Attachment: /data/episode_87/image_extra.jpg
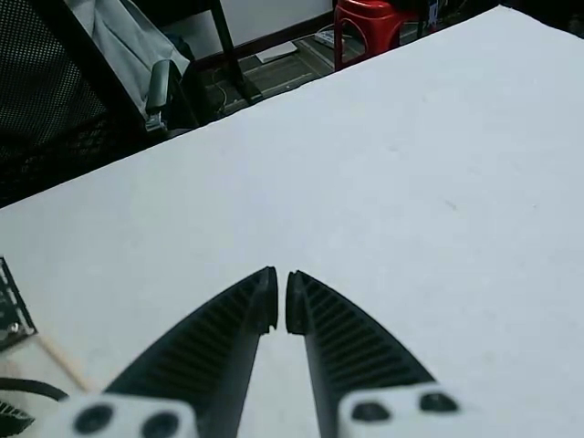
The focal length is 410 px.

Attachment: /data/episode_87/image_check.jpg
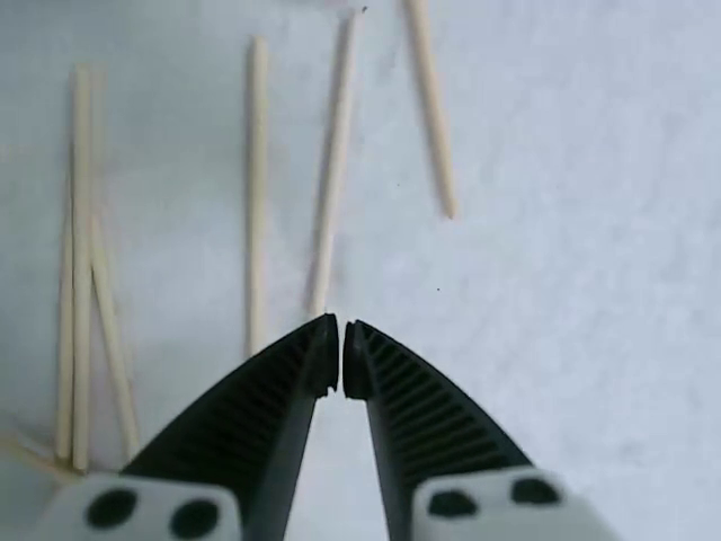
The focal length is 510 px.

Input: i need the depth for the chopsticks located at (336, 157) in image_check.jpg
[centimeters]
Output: 17.9 centimetres.
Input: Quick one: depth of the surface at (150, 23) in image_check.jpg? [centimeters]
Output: 16.9 centimetres.
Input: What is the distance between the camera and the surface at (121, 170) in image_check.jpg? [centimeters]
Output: 17.8 centimetres.
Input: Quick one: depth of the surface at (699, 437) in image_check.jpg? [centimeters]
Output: 20.3 centimetres.
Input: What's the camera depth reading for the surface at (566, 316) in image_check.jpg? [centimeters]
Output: 19.2 centimetres.
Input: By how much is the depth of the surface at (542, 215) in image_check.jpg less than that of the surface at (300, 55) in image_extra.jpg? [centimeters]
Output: 161.6 centimetres.
